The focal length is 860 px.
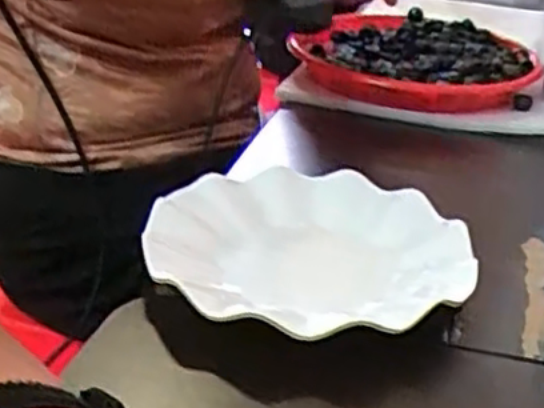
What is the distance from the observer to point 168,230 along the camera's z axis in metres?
0.50

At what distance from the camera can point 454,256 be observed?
0.51m

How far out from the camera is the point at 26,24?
2.577ft

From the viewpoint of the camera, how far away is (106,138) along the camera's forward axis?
813 mm

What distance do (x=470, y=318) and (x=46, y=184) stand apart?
0.50 meters

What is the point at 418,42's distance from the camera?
0.84 metres

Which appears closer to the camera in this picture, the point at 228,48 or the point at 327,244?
the point at 327,244

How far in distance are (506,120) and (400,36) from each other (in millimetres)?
171

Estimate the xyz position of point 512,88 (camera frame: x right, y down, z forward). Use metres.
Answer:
(0.209, -0.100, 0.739)

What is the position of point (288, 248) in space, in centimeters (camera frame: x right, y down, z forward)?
(1.0, 2.7, 52.8)

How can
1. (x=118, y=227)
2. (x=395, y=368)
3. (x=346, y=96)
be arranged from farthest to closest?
(x=118, y=227), (x=346, y=96), (x=395, y=368)

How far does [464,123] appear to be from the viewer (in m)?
0.73

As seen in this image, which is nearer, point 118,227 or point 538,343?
point 538,343

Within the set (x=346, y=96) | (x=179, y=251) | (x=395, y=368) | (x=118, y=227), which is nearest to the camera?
(x=395, y=368)

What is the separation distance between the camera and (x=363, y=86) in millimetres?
735

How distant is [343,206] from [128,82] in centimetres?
33.7

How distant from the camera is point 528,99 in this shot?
0.74 m

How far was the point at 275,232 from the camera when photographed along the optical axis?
0.54 metres

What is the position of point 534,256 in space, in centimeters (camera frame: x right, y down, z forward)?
(16.4, 3.3, 53.1)

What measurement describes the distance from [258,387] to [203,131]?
17.95 inches

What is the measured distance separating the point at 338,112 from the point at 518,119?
157mm

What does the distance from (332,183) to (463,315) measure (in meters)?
0.14

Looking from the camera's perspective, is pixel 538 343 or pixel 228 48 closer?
pixel 538 343
